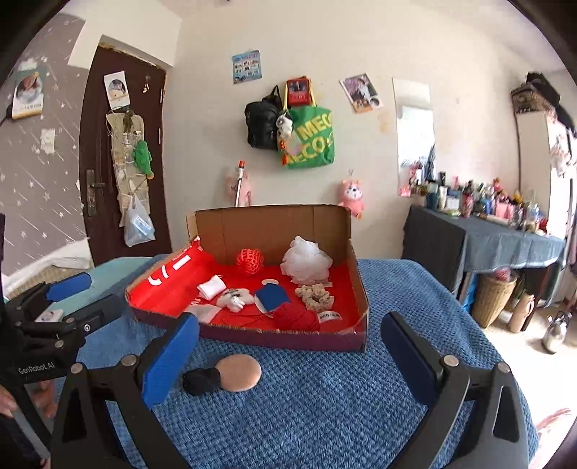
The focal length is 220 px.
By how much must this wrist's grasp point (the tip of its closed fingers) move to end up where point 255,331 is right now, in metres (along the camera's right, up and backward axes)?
(-0.039, -0.057, -0.111)

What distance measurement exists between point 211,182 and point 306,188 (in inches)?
26.84

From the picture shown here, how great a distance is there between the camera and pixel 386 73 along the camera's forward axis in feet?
3.436

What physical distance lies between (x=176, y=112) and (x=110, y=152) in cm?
66.4

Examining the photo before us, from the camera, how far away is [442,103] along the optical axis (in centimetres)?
104.4

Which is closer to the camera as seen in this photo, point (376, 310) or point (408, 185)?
point (376, 310)

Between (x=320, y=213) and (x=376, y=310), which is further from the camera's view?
(x=320, y=213)

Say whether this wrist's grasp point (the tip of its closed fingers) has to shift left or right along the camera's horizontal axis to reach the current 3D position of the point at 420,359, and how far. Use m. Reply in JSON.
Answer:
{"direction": "right", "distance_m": 0.048}

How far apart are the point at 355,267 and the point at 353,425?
0.721ft

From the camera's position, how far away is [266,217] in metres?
0.472

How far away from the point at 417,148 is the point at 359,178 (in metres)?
0.487

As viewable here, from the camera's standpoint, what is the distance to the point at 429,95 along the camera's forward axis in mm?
1043

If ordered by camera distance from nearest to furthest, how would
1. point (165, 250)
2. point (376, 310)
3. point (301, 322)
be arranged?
point (301, 322) → point (376, 310) → point (165, 250)

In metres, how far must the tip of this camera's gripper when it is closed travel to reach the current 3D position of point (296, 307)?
0.173

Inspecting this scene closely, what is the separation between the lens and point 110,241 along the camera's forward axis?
102.6 cm

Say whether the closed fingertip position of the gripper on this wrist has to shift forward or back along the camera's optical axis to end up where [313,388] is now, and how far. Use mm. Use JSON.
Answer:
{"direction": "forward", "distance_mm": 71}

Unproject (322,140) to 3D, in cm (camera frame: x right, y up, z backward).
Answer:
(19.2, 63.5, -115.1)

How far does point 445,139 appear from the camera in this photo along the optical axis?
1135 millimetres

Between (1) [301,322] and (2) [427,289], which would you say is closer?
(1) [301,322]

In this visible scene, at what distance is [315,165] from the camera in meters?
1.254

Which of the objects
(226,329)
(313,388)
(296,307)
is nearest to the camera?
(313,388)

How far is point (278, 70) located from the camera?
1146 mm

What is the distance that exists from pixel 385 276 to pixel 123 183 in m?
1.449

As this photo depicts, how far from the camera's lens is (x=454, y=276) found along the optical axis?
773 mm

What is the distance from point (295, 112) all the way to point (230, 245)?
39.95 inches

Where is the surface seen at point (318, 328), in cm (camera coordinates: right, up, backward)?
(3.8, -9.9, -26.8)

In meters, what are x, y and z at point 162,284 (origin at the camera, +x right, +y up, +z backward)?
(-0.242, -0.064, -0.371)
